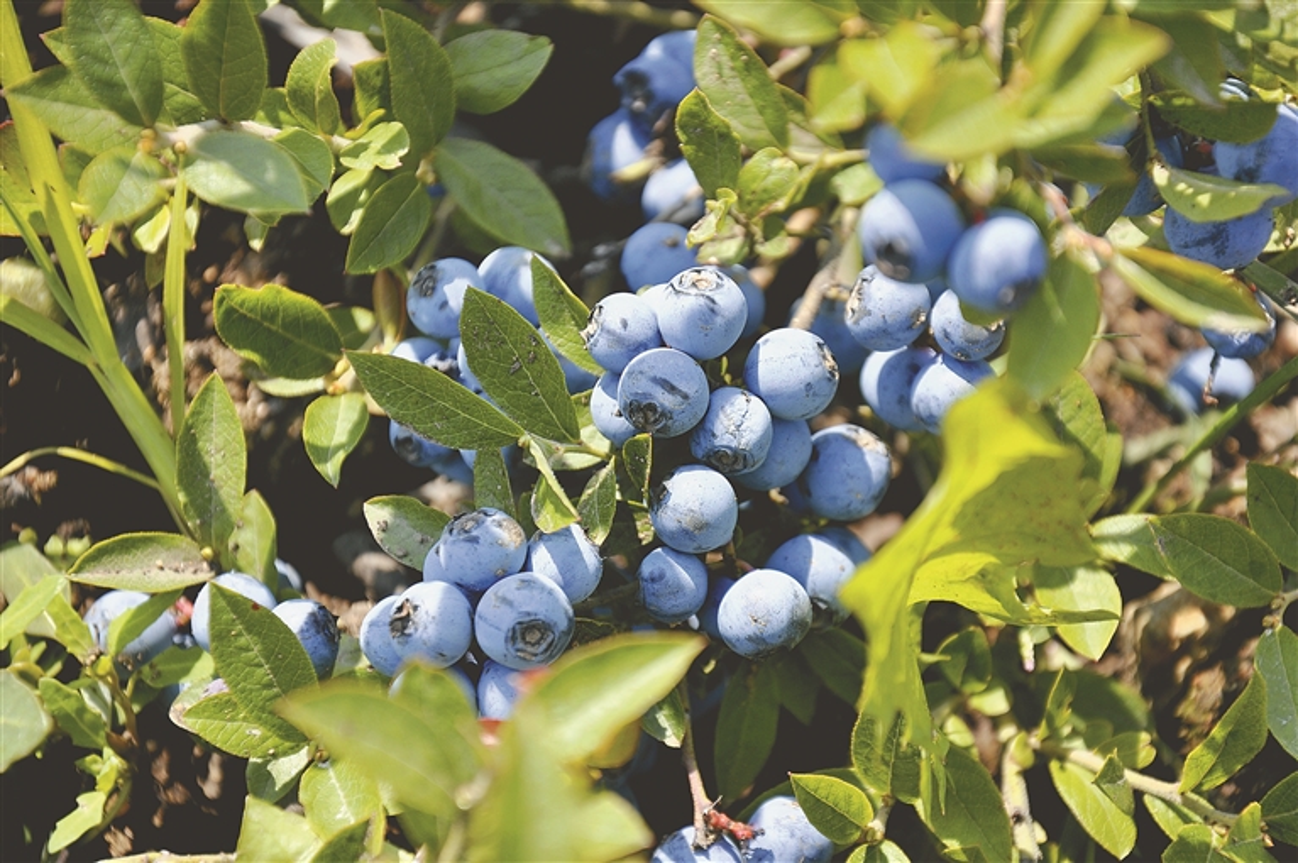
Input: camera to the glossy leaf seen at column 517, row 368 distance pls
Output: 23.2 centimeters.
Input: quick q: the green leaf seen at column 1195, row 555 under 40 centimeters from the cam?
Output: Yep.
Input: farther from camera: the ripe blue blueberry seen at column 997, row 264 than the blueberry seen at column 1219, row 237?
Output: Nope.
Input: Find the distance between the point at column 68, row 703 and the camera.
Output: 26.0 centimeters.
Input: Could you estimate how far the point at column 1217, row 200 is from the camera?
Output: 19.9 centimeters.
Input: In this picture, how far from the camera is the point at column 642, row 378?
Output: 22.3 centimeters.
